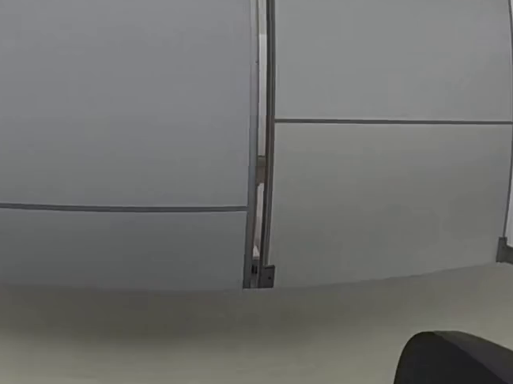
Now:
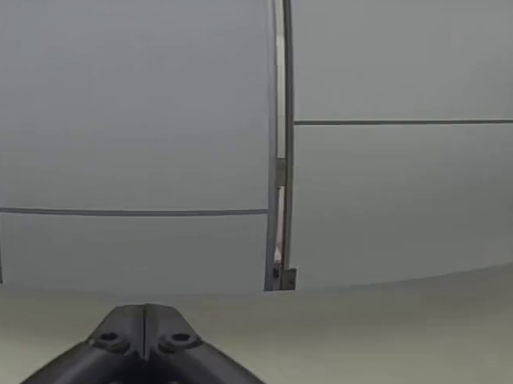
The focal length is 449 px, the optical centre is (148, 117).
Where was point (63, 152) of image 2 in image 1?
[44, 147]
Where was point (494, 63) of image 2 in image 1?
[475, 65]
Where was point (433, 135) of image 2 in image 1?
[413, 135]
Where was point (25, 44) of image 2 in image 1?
[7, 37]
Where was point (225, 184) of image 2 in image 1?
[206, 180]
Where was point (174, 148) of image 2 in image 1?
[155, 144]
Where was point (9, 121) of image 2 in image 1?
out of view
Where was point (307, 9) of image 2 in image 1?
[290, 7]
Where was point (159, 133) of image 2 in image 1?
[140, 128]
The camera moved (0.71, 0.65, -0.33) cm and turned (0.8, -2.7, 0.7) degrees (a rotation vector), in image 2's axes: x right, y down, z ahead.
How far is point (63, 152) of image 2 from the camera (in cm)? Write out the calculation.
In image 1: (44, 147)
Lens distortion: small
Corrected for the turn = (44, 147) rotated by (-0.8, 2.7, -0.7) degrees = (66, 154)
Parallax in x = 66 − 63 = 3 px, too small to triangulate
Depth by eye ≈ 149.6 cm
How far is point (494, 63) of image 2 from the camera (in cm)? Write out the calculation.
In image 1: (475, 65)
Lens distortion: too large to triangulate
Depth by eye ≈ 146.8 cm
